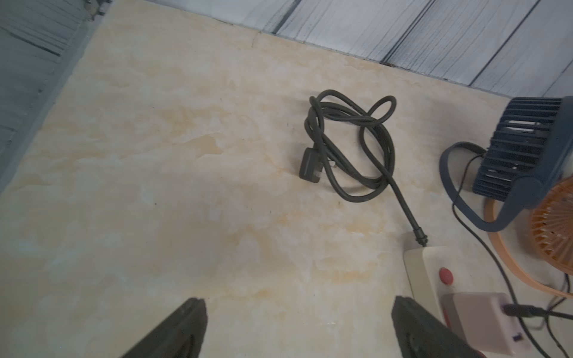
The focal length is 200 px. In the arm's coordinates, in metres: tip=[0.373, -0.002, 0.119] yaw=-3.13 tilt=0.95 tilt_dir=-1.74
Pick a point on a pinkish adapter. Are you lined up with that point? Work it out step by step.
Pinkish adapter: pixel (483, 322)
Going straight down, the gripper lands at: (264, 298)
Gap right in the picture ≈ 0.183 m
Gap up in the picture ≈ -0.017 m
Picture right, in the arm's axes = (cos(yaw), sin(yaw)) = (cos(-3.13), sin(-3.13)) = (-1.000, -0.012)
Picture up, in the arm's axes = (-sin(yaw), cos(yaw)) = (0.012, -1.000)
Move = gap right × picture right + gap up × picture up = 0.183 × (-1.000, -0.012) + (-0.017) × (0.012, -1.000) = (-0.183, 0.015) m
New position = tip + move = (0.373, -0.002) + (-0.183, 0.015) = (0.190, 0.013) m
Length of the move = √((-0.183)² + 0.015²) = 0.184 m
Lined up (within 0.02 m)? 0.184 ≥ 0.02, so no
